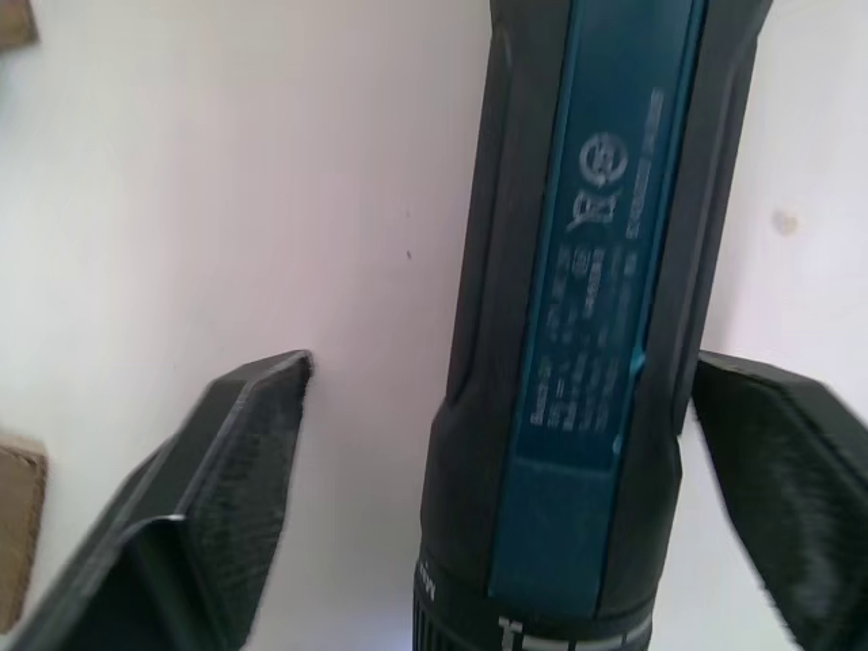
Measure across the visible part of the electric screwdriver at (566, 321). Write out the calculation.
Actual size ~ 3.5 cm
Edge pixels: (457, 306), (699, 340)
Size in the image = sqrt((699 - 457)**2 + (340 - 306)**2) = 244 px
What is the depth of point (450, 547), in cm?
8.1
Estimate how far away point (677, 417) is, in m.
0.077
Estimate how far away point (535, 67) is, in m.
0.068
